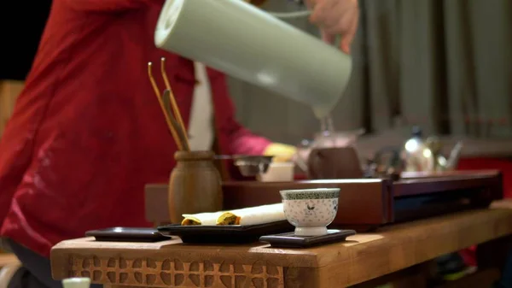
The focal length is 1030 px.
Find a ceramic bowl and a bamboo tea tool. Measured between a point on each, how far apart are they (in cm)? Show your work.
Ceramic bowl: at (311, 209), depth ≈ 111.1 cm
Bamboo tea tool: at (170, 108), depth ≈ 129.2 cm
Offset in the image plane ≈ 20.3 cm
Depth offset = 129.2 - 111.1 = 18.1 cm
Total distance = sqrt(offset in the image plane^2 + depth offset^2) = sqrt(20.3^2 + 18.1^2) = 27.2 cm
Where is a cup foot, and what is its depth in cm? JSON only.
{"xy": [311, 231], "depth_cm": 112.1}
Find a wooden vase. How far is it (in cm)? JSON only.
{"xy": [194, 185], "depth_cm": 127.7}
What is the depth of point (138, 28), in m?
1.600
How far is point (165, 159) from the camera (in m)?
1.600
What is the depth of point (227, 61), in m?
1.371
